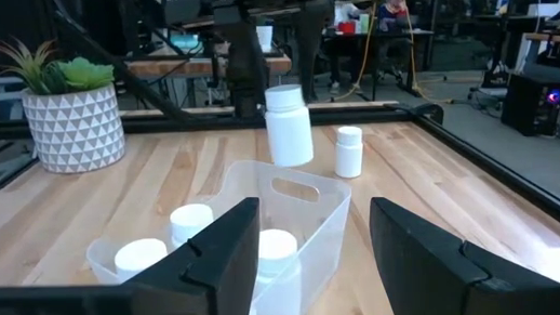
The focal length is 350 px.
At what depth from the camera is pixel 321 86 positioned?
4050 mm

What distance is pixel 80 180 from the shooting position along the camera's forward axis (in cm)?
53.8

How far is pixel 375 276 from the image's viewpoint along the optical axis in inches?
13.08

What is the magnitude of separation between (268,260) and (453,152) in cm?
49.1

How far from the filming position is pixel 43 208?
464 millimetres

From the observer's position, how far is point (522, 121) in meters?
2.961

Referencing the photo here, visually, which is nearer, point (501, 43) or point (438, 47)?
point (501, 43)

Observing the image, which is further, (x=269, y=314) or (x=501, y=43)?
(x=501, y=43)

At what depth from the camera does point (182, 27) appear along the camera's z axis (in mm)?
325

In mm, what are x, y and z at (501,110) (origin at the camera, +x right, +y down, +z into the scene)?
(2235, -470, 3467)

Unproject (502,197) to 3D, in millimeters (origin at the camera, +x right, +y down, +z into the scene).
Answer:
(300, 54, 463)

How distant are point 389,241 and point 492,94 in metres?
4.186

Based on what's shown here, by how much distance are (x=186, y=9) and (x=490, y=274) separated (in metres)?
0.300

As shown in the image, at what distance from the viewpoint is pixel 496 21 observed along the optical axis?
348.1 centimetres

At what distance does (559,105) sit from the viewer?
279.1 cm

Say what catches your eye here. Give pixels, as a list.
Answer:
- basket [312, 196]

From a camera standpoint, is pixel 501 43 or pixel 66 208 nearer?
pixel 66 208

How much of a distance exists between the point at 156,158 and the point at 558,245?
0.579 meters
